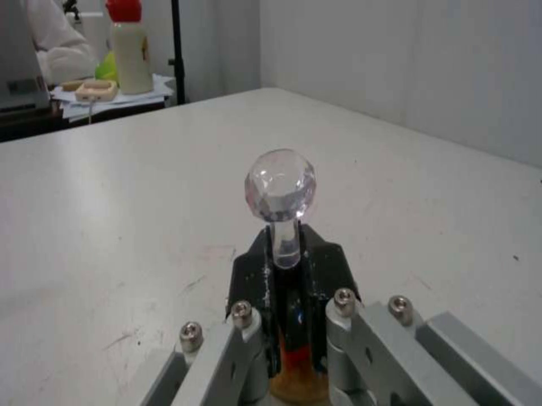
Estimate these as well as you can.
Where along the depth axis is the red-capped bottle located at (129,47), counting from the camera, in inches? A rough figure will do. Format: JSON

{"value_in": 28}

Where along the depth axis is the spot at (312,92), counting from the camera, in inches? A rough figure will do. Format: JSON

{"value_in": 21}

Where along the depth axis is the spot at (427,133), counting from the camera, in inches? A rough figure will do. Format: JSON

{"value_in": 15}

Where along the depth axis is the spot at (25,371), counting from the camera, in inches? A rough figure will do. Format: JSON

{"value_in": 5}

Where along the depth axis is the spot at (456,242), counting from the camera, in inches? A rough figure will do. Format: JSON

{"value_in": 8}

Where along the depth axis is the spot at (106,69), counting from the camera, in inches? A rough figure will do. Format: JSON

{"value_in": 32}

